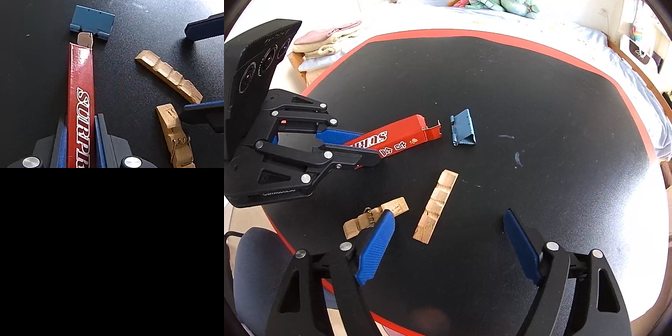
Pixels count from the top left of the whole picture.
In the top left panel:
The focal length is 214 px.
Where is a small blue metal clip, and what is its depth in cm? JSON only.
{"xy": [92, 22], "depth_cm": 16.3}
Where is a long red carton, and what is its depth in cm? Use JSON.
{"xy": [81, 98], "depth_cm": 11.5}
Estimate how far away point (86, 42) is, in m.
0.15
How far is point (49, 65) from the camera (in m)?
0.15
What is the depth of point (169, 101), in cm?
14.0
